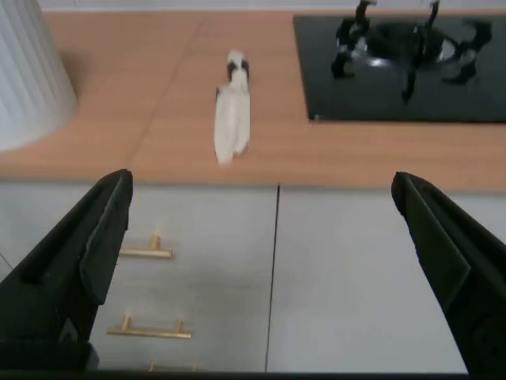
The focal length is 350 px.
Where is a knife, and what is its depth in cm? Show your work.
Location: (233, 111)
Opposite edges: (215, 107), (250, 107)
Apparent size = 250 - 215 = 35 px
True size ≈ 4.0 cm
Distance = focal length * true size / apparent size = 350 * 4.0 / 35 = 40.0 cm
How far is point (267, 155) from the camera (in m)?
0.329
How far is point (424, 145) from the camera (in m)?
0.338
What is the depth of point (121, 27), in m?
0.630
